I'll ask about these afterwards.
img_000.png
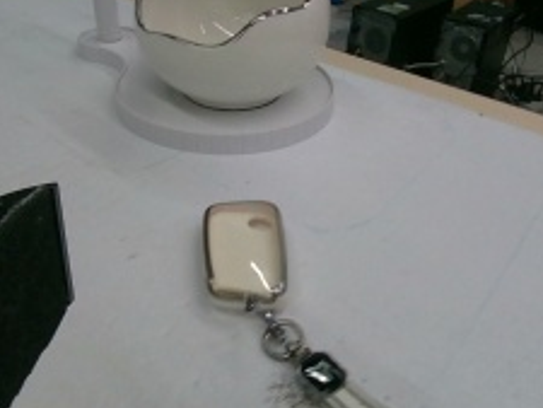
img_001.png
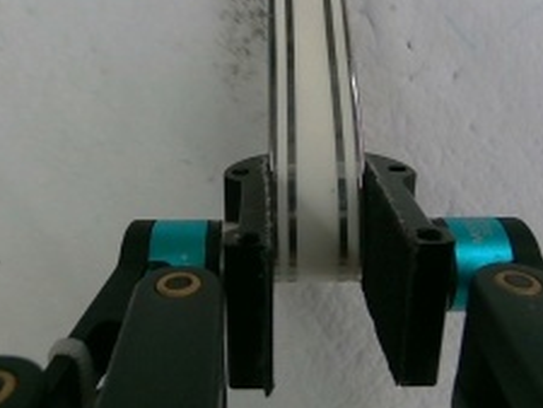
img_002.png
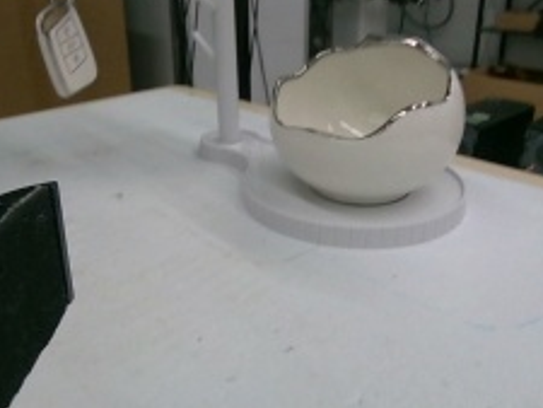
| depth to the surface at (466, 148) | 60.9in |
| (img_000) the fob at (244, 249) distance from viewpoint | 9.8in |
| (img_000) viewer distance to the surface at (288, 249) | 10.7in |
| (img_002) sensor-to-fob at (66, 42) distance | 14.9in |
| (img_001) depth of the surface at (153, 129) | 5.2in |
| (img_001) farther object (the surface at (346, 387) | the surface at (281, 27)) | The surface at (346, 387) |
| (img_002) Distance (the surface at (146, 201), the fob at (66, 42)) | 5.2in |
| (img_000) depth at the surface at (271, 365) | 8.4in |
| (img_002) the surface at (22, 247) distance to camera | 3.0in |
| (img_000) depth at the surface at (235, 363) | 8.5in |
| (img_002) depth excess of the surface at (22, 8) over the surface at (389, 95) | 47.9in |
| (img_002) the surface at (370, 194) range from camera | 13.7in |
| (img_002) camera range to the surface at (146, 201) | 16.0in |
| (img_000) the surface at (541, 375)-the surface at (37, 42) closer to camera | The surface at (541, 375) |
